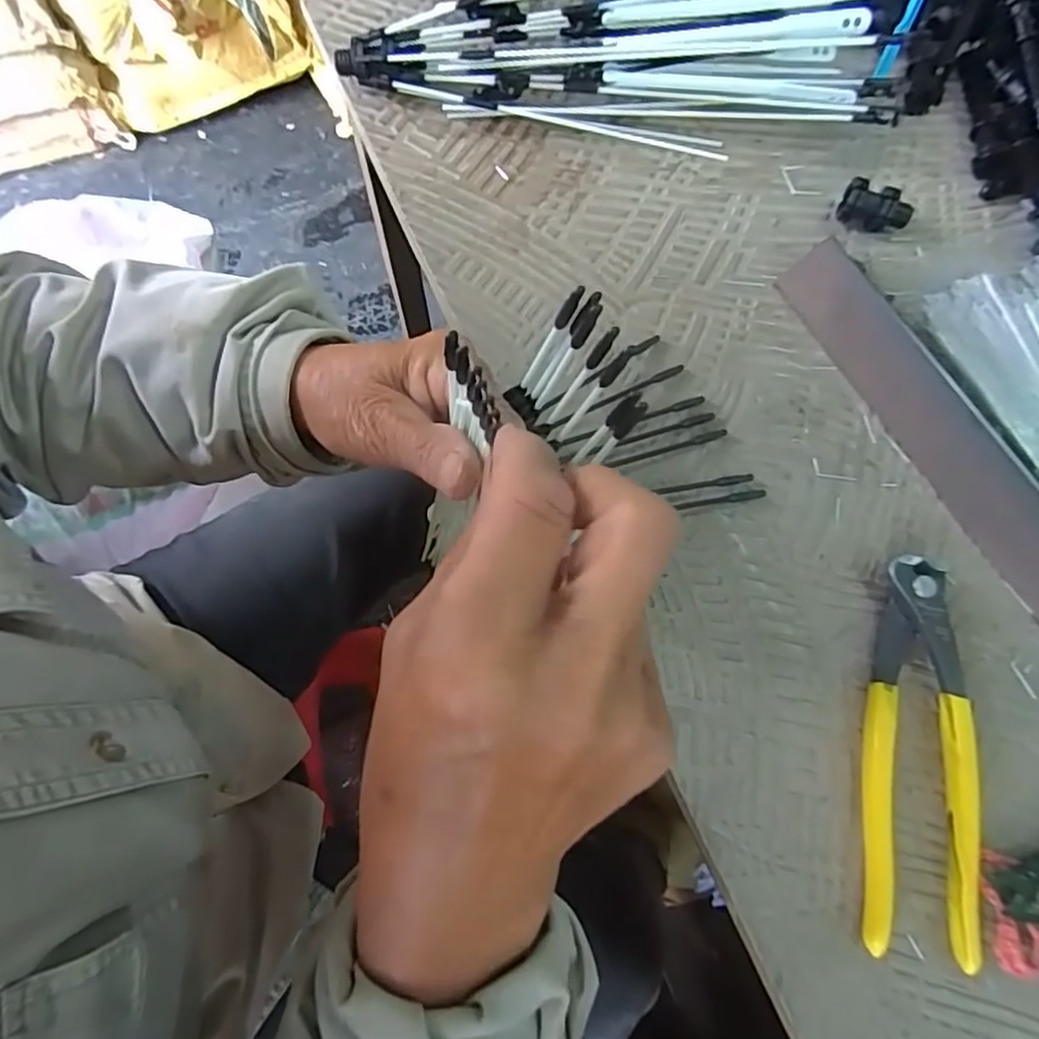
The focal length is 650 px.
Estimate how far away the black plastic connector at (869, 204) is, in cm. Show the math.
Opposite edges: (835, 210), (914, 209)
Actual size ≈ 4.4 cm
Size in pixels = √((914 - 835)² + (210 - 209)²) = 79 px
Distance = focal length × actual size / size in pixels = 650 × 4.4 / 79 = 36.2 cm
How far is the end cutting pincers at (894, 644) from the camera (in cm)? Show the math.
Opposite edges: (888, 567), (888, 946)
Actual size ≈ 16.6 cm
Size in pixels = 946 - 567 = 379 px
Distance = focal length × actual size / size in pixels = 650 × 16.6 / 379 = 28.5 cm
